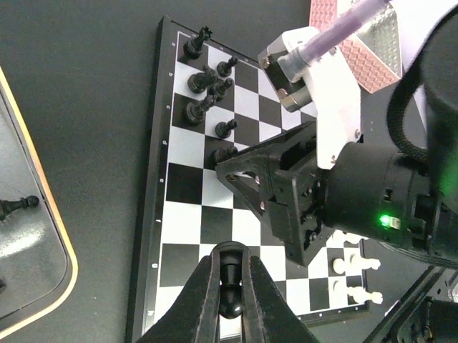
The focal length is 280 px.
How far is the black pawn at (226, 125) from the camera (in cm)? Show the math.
True span ≈ 2.0 cm
Opposite edges: (218, 136), (231, 119)
Span in the image = √((231 - 218)² + (136 - 119)²) = 21 px
Depth = focal length × true span / span in the image = 280 × 2.0 / 21 = 26.7 cm
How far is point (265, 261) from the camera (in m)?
0.258
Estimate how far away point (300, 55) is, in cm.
14.1
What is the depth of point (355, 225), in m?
0.156
